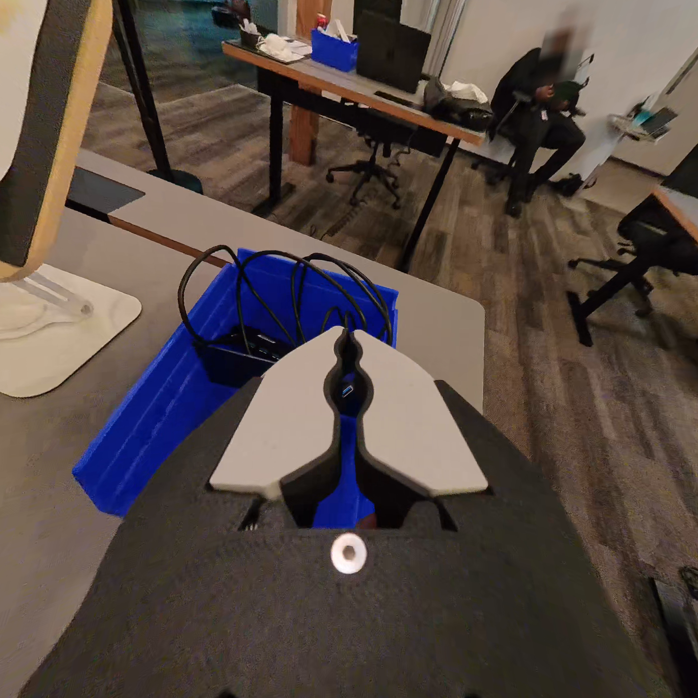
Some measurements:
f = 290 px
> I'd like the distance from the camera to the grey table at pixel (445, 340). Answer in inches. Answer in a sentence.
The depth is 19.5 inches.
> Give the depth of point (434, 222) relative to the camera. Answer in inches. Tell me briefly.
Approximately 98.2 inches.
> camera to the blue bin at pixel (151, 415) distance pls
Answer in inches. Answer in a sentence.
It's 10.1 inches away.
